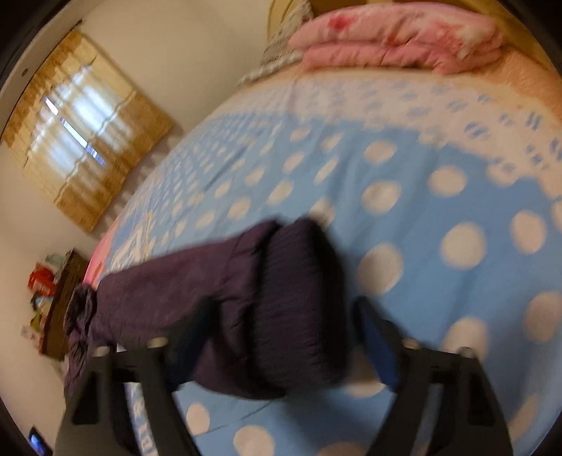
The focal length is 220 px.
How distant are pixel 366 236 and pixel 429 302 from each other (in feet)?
0.236

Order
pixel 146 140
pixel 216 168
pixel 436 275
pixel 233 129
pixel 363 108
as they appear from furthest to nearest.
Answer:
pixel 146 140, pixel 233 129, pixel 216 168, pixel 363 108, pixel 436 275

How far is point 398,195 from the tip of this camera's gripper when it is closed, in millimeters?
129

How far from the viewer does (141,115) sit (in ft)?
4.434

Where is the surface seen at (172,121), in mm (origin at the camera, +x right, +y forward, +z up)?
(-985, 1539, 1048)

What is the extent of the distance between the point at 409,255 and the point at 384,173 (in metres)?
0.094

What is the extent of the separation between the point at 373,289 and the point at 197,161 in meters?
0.569

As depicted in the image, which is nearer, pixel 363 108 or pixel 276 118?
pixel 363 108

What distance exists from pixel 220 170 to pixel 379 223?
33.5 cm

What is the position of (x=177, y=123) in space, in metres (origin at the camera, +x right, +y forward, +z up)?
(-0.957, 1.599, 1.051)

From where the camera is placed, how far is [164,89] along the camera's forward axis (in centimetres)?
135.5

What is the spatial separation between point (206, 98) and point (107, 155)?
105.1cm

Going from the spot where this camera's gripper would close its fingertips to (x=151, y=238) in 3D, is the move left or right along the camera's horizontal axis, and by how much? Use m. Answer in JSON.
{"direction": "left", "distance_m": 0.295}

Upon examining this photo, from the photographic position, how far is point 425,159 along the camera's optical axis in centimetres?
16.9

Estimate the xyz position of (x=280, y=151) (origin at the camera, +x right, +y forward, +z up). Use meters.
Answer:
(-0.004, 0.321, 0.138)

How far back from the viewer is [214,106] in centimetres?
166.8

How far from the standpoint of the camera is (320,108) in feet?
1.134

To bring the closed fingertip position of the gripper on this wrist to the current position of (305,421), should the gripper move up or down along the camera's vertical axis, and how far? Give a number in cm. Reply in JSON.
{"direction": "down", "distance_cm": 8.1}

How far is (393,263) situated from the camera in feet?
0.451

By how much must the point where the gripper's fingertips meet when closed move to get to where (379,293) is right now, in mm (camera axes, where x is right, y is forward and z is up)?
(64, 1, 0)

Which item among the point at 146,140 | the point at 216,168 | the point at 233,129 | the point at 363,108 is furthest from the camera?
the point at 146,140

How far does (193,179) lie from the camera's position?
1.519ft

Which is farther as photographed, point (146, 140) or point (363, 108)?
point (146, 140)

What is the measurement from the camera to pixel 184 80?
1.398 m

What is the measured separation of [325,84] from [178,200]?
0.447 metres

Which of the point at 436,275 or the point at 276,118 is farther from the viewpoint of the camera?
the point at 276,118

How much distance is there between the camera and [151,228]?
45.4 centimetres
